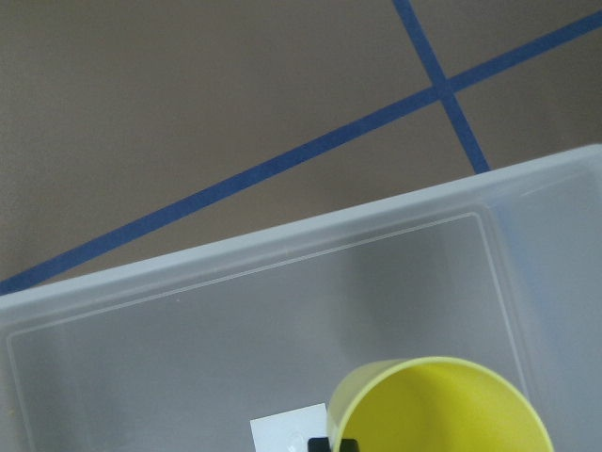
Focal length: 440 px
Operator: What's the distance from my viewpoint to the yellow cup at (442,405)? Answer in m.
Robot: Looks like 0.217 meters.
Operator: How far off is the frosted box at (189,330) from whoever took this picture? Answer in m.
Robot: I'd say 0.257 meters.
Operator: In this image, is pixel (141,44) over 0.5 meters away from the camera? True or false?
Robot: False
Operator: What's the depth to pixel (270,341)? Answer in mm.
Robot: 260 millimeters or so.
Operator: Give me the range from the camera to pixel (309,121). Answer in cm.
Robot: The camera is 27.2 centimeters from pixel (309,121).
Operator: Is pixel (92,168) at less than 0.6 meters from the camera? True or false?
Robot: True
